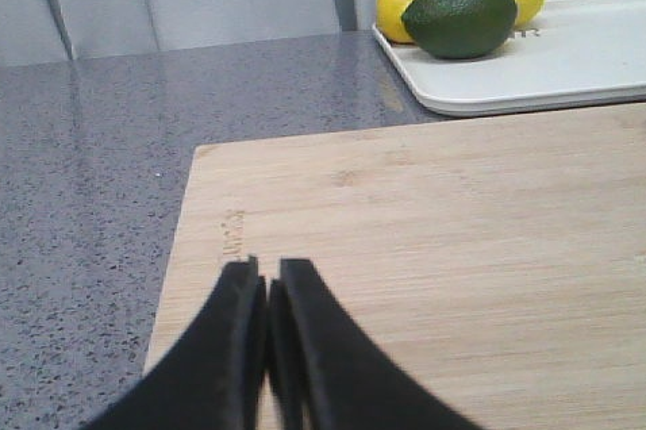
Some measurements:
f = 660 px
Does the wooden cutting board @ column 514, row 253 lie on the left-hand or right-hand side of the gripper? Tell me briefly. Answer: I'd say right.
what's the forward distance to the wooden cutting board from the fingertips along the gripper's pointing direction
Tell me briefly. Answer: Looks like 121 mm.
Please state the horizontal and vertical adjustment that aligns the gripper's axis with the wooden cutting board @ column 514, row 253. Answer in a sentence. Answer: The gripper should go 94 mm to the right and 51 mm down.
